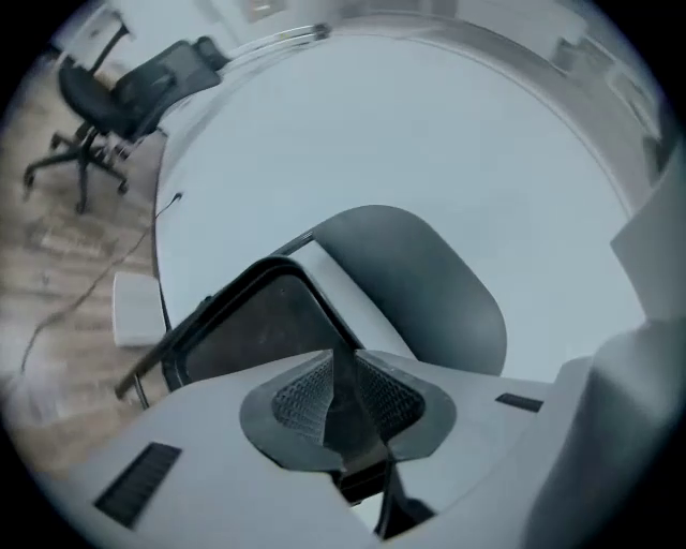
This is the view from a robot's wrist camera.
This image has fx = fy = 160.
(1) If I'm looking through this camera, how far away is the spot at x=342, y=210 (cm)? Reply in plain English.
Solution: Relative to the camera, the spot at x=342, y=210 sits at a depth of 37.7 cm.
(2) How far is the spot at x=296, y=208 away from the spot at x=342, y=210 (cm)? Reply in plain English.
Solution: The straight-line distance between the spot at x=296, y=208 and the spot at x=342, y=210 is 12.9 cm.
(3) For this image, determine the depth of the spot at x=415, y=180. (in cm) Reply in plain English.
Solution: The spot at x=415, y=180 has a depth from the camera of 34.4 cm.
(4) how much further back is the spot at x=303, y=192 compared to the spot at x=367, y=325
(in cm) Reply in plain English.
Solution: The range offset of the spot at x=303, y=192 beyond the spot at x=367, y=325 is 9.6 cm.
